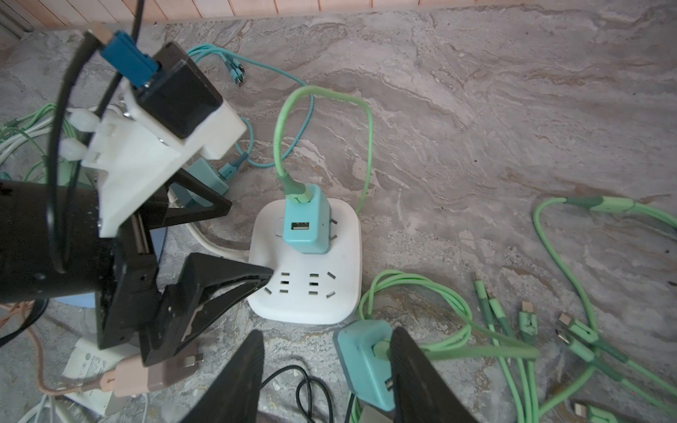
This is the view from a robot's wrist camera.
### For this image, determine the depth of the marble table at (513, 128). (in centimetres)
23.3 cm

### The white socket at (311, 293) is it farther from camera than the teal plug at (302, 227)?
yes

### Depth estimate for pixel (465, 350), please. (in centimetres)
17.5 cm

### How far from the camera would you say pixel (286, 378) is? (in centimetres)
20.4 cm

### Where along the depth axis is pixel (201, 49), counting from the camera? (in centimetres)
34.5 cm

